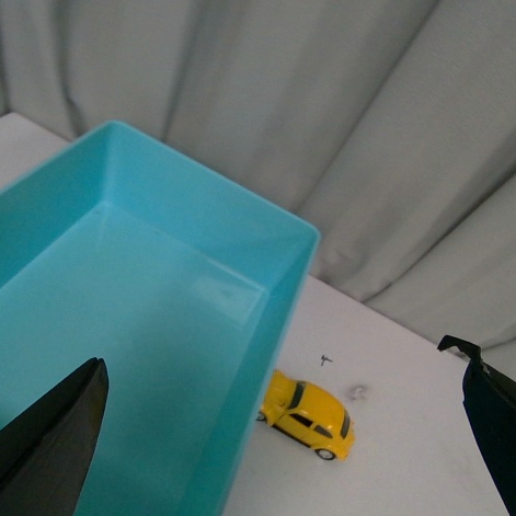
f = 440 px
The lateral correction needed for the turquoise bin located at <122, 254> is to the left.
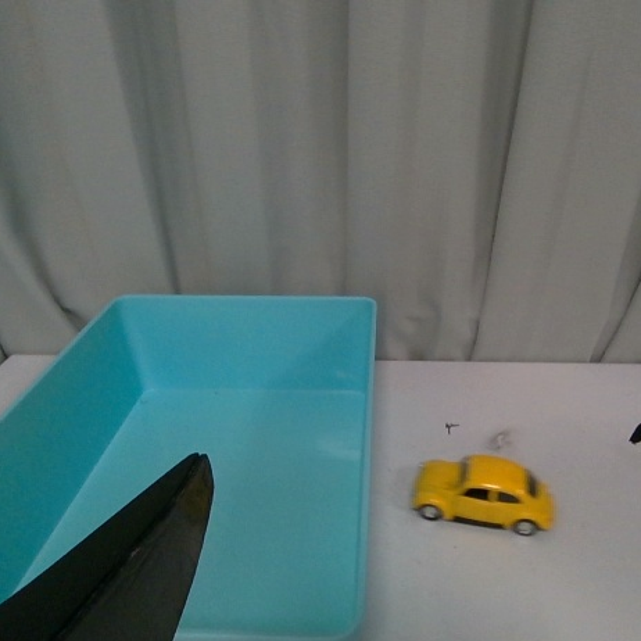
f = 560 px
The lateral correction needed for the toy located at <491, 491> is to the right.
